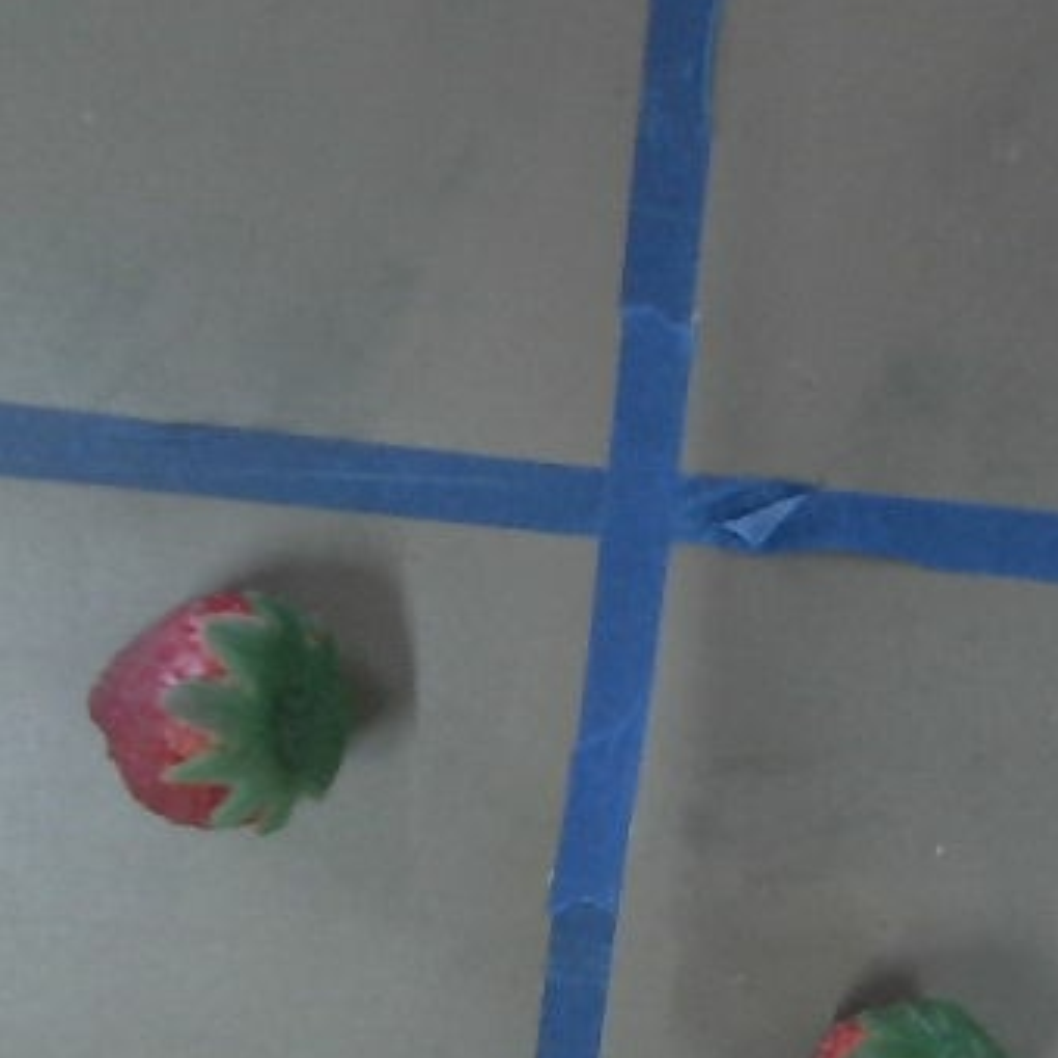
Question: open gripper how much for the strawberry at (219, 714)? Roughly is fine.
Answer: 0.03m.

